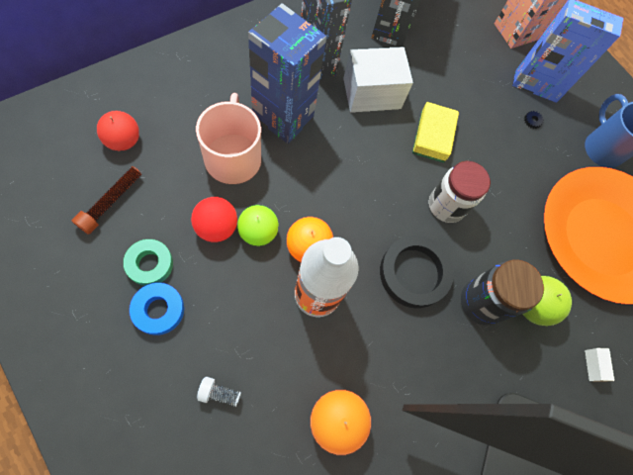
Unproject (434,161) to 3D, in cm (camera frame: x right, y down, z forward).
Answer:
(20.2, -12.9, 80.2)

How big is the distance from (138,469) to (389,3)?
2.613ft

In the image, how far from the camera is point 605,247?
0.775m

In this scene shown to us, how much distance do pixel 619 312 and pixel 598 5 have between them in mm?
1607

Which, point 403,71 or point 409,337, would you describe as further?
point 403,71

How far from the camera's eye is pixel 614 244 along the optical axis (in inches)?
30.66

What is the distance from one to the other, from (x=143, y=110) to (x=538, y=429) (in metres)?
0.717

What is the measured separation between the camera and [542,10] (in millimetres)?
821

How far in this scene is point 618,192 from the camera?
2.643 feet

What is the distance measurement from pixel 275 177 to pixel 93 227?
27.9 cm

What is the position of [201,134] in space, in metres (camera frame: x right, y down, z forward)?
(-0.171, -0.153, 0.705)

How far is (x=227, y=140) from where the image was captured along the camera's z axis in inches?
30.41

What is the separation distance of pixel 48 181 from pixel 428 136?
1.971ft

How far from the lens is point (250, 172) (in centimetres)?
74.0

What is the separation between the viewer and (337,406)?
23.30 inches

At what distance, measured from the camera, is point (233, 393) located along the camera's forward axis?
0.630m

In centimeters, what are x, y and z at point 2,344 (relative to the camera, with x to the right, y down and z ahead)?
(-42.1, 14.4, 64.2)

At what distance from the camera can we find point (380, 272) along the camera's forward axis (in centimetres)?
72.3

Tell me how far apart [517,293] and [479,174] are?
0.183 metres
